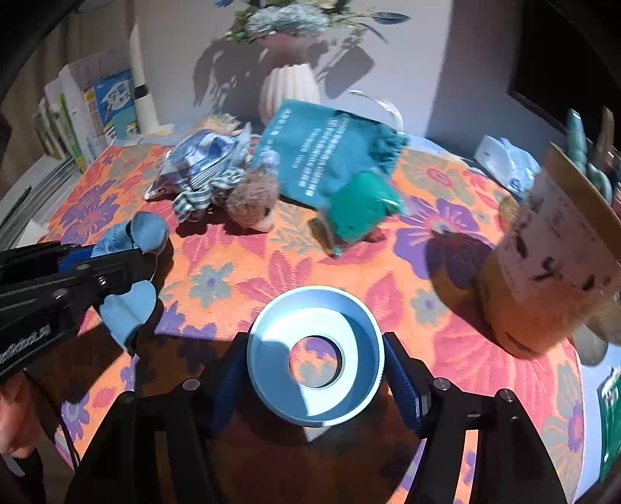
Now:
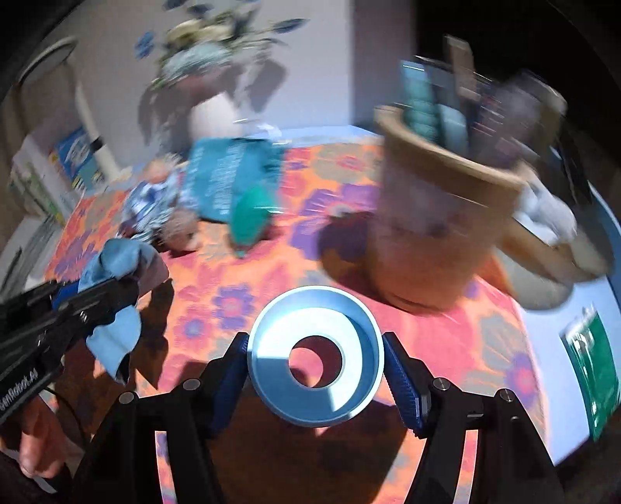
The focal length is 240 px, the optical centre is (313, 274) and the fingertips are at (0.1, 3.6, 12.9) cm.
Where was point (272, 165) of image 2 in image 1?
[390, 155]
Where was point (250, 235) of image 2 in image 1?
[358, 230]
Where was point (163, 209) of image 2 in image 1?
[231, 168]
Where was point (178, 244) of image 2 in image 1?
[248, 217]
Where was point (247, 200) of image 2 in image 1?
[359, 185]
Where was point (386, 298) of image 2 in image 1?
[496, 336]
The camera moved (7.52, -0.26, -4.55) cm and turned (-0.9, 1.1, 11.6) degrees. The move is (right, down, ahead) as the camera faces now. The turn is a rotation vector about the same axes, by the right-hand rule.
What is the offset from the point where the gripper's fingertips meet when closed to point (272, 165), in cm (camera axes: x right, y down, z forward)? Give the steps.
In image 1: (390, 155)
Lens distortion: too large to triangulate
Depth ≈ 21.1 cm
Right of the camera ≈ -4.0 cm
Down from the camera ≈ -10.5 cm
Offset = (right, down, depth) - fingertips = (-4.0, -10.5, 21.1) - (0.1, 3.6, 12.9) = (-4.1, -14.1, 8.2) cm
Between the fingers? no
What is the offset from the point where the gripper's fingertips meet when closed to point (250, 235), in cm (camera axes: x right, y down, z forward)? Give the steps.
In image 1: (358, 230)
Lens distortion: small
Corrected for the turn = (358, 230) rotated by (0.9, -1.1, -11.6) degrees = (343, 219)
Disparity in x = 343 - 250 = 93 px
Pixels from centre = 343 - 313 = 30 px
Depth = (focal length × move right - pixels from centre × move ahead) / disparity = (240 × 7.52 - 30 × (-4.55)) / 93 = (1804.8 - (-136.5)) / 93 = 1941.3 / 93 = 20.9 cm
Right of the camera ≈ -5.6 cm
Down from the camera ≈ -3.5 cm
Offset = (right, down, depth) - fingertips = (-5.6, -3.5, 20.9) - (0.1, 3.6, 12.9) = (-5.7, -7.1, 8.0) cm
Between the fingers? no
